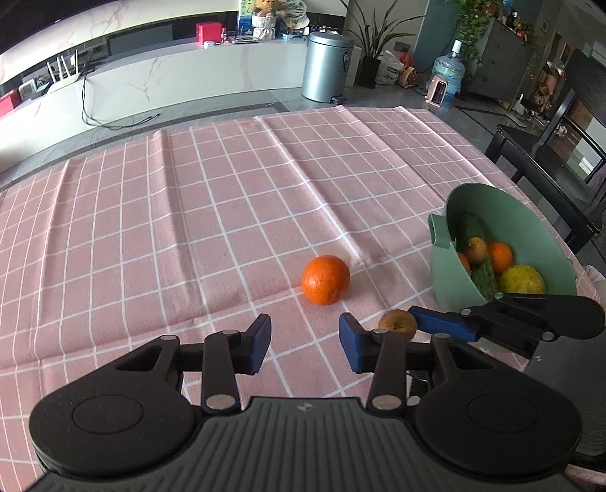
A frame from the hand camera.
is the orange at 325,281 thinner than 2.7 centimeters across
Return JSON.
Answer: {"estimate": false}
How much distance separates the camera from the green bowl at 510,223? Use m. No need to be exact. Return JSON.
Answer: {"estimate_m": 0.29}
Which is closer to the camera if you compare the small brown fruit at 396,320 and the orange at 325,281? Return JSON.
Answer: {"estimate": "small brown fruit"}
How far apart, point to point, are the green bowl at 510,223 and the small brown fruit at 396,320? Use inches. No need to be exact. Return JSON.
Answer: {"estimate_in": 9}
